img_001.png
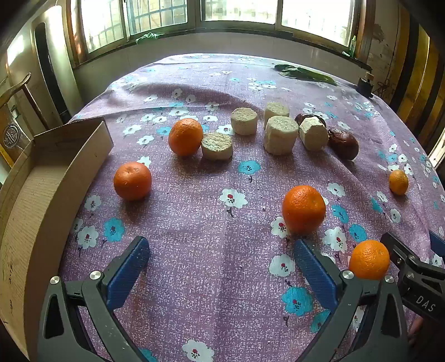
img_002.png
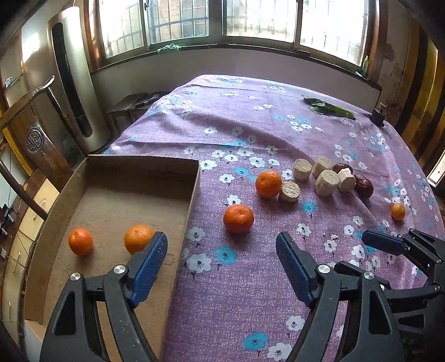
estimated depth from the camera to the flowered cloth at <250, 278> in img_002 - 16 cm
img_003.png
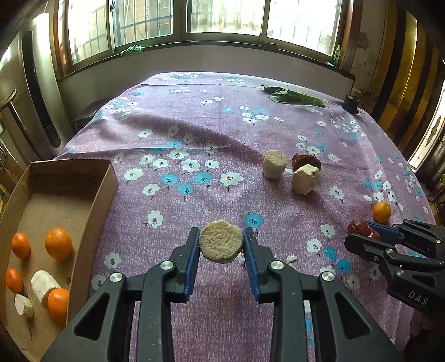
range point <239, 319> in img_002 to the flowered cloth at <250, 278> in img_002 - 5 cm
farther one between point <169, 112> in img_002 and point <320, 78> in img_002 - point <320, 78> in img_002
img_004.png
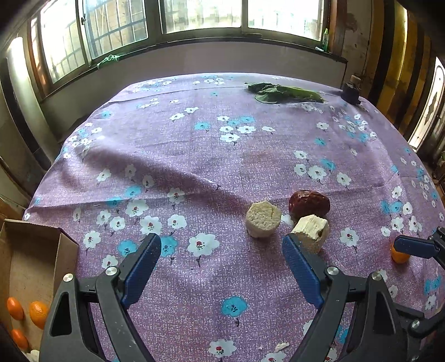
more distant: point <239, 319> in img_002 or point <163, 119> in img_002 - point <163, 119> in img_002
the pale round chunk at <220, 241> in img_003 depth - 11 cm
